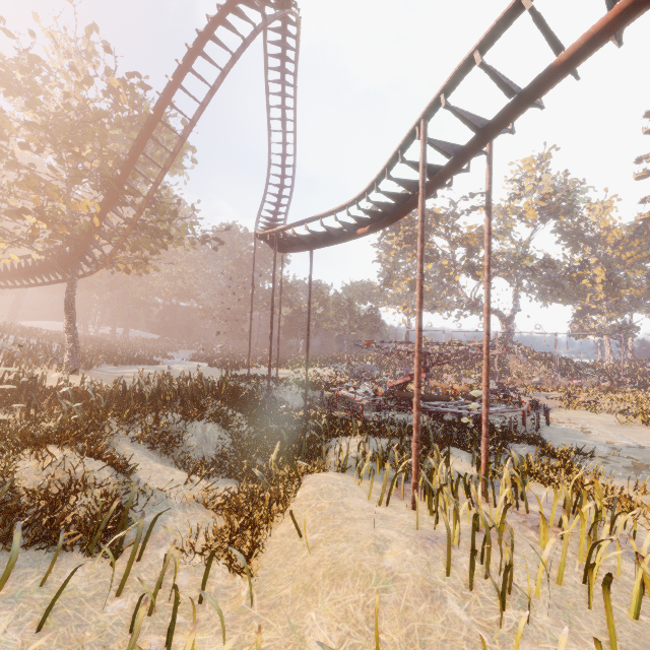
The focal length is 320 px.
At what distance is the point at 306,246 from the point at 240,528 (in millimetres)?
12502

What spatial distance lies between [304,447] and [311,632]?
740 centimetres

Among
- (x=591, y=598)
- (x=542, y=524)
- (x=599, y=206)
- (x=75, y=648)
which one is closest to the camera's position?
(x=75, y=648)

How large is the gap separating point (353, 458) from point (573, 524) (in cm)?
648

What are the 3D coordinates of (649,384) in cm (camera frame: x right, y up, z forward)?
(4012, -735, 4019)

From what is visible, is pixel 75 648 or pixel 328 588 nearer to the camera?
pixel 75 648

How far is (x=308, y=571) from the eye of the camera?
215 inches

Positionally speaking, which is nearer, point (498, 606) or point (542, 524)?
point (498, 606)

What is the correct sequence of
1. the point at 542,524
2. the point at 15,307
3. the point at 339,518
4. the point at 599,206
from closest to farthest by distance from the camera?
the point at 542,524 < the point at 339,518 < the point at 15,307 < the point at 599,206

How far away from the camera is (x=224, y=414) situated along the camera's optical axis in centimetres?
1348

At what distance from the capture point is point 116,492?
6699mm

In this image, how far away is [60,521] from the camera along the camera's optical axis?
5516 mm

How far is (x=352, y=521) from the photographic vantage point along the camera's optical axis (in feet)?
21.4

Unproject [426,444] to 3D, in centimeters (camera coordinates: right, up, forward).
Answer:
(402, -475, 1293)

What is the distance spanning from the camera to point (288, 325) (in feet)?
215

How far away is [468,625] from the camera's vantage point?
13.3 ft

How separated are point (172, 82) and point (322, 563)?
19178 mm

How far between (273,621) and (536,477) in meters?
9.59

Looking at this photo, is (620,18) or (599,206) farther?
(599,206)

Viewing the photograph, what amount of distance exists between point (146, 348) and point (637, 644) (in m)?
63.3

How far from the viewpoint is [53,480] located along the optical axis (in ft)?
20.9

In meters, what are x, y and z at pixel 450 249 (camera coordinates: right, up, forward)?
(17.90, 10.80, 46.38)

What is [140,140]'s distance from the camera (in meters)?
15.7
